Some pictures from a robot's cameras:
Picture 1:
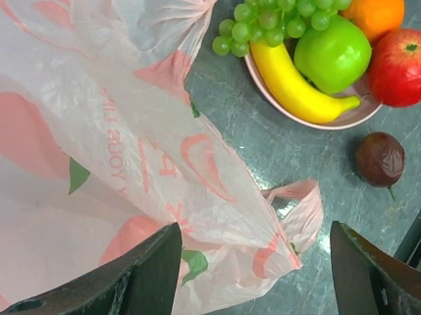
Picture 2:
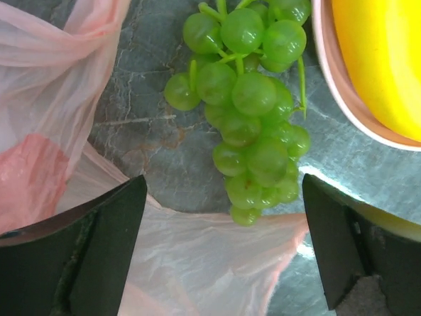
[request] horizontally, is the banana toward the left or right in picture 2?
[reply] Right
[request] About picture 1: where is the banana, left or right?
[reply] Right
